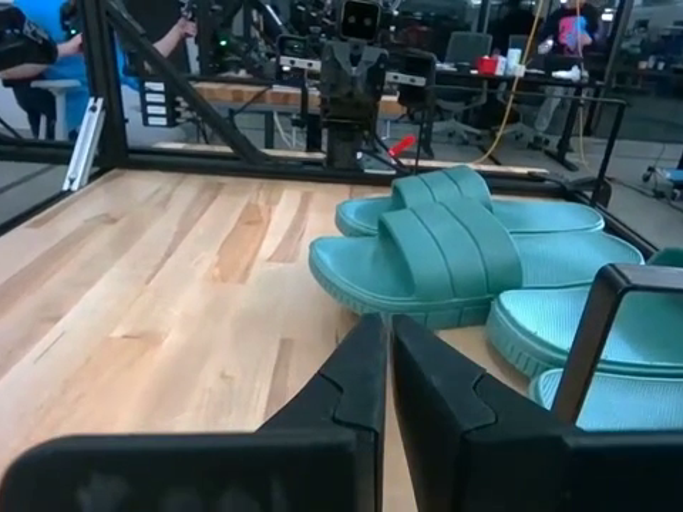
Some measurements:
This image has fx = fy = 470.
Tell me how wide the ribbed strap at (451, 241) is. Answer in cm. No need to be exact.

approximately 8 cm

Length of the straight line joining the ribbed strap at (451, 241) and the teal slide at (427, 270)? Answer in cm. No need to be exact.

approximately 3 cm

Estimate how far from the lens the ribbed strap at (451, 241) is. Answer in cm. No need to be exact.

approximately 35 cm

